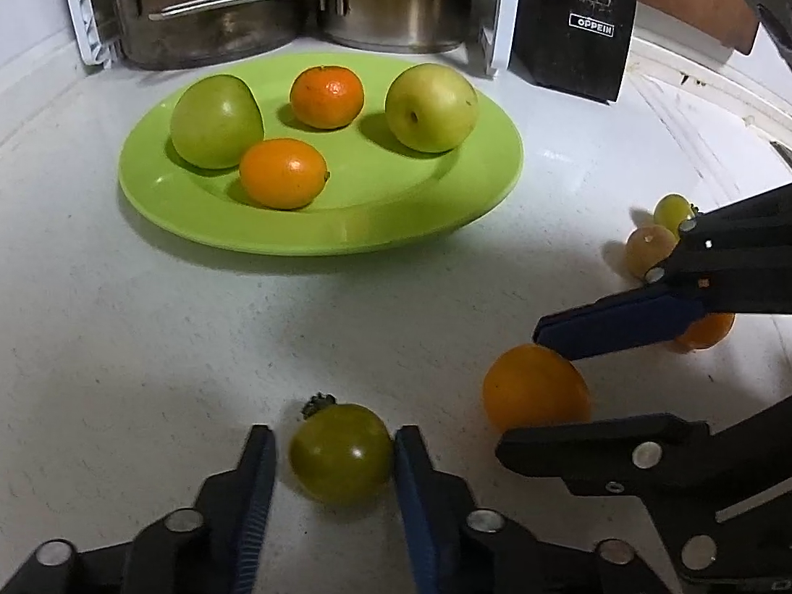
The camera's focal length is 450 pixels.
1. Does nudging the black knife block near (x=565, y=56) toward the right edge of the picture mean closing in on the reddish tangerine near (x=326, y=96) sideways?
no
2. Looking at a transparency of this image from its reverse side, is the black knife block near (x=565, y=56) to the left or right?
left
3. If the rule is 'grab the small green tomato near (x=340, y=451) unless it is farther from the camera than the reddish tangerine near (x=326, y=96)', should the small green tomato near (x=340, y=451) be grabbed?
yes
